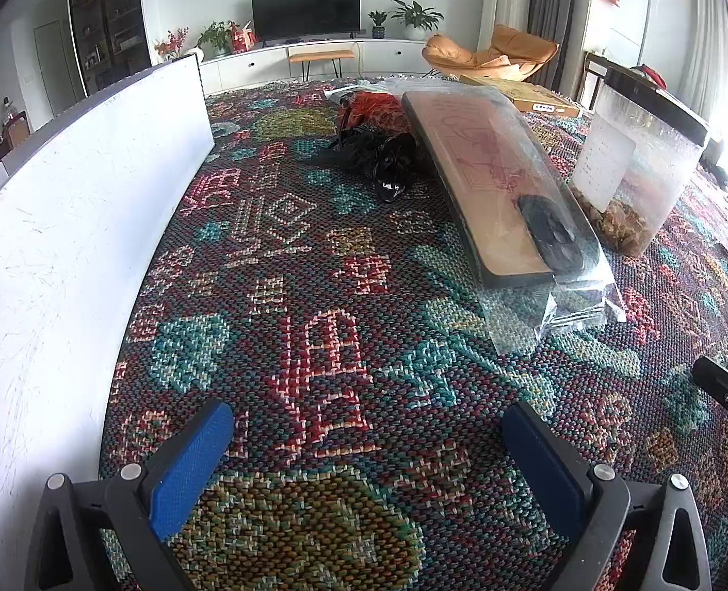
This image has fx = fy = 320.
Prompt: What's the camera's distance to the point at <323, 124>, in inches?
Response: 11.0 inches

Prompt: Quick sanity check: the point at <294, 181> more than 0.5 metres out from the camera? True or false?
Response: false

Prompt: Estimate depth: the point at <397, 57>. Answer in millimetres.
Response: 2051 millimetres

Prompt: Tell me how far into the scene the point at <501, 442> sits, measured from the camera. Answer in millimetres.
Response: 100 millimetres

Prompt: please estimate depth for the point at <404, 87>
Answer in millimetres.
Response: 206 millimetres

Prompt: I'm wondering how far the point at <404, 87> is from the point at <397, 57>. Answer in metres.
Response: 2.576 metres

